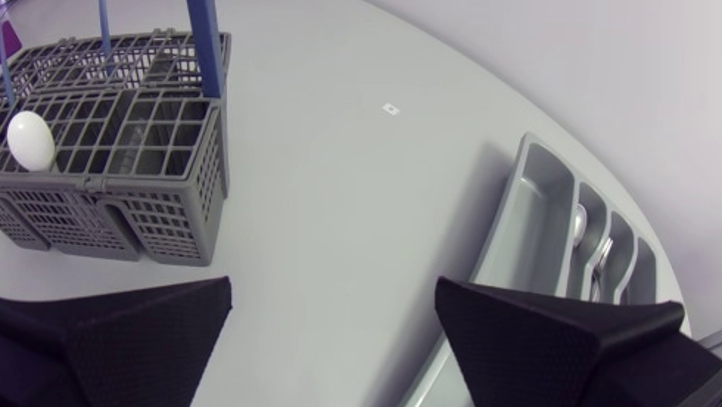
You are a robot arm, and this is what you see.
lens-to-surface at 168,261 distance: 0.229m
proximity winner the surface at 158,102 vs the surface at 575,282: the surface at 158,102
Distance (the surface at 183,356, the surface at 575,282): 0.392m
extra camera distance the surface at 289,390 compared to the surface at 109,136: 0.057m
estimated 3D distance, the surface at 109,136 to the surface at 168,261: 0.114m
